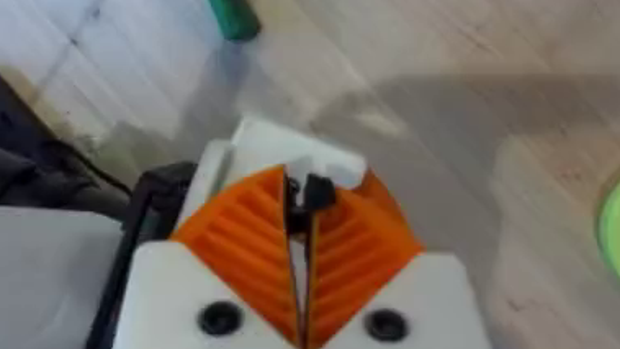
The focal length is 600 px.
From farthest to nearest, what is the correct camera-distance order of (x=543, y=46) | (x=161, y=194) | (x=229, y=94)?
1. (x=229, y=94)
2. (x=543, y=46)
3. (x=161, y=194)

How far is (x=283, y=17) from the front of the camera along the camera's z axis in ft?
1.310

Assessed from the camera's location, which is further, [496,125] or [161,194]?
[496,125]

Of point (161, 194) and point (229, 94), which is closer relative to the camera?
point (161, 194)

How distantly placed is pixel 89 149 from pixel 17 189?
0.177m

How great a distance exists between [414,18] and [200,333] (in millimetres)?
301

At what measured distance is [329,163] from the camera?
0.744 feet

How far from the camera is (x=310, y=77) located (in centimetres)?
40.2

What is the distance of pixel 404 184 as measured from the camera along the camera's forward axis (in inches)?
15.80

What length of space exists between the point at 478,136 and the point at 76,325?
0.900 ft

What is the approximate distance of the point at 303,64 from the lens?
15.79 inches

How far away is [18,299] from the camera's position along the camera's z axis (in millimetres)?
196

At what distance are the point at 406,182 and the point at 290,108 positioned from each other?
0.092 metres

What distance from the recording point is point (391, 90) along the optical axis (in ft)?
1.296

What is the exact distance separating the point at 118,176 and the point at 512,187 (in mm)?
273

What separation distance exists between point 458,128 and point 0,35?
335 millimetres

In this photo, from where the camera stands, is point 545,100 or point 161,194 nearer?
point 161,194

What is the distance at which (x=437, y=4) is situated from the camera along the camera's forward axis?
384 millimetres

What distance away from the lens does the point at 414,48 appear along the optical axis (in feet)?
1.279

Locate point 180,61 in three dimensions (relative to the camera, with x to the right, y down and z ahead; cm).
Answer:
(-9.0, -7.9, 41.3)

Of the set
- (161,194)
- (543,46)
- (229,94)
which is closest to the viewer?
(161,194)

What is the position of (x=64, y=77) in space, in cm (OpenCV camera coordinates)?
(-17.8, -7.0, 42.7)

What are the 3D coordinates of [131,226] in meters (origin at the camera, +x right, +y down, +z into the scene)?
(-0.066, 0.019, 0.221)
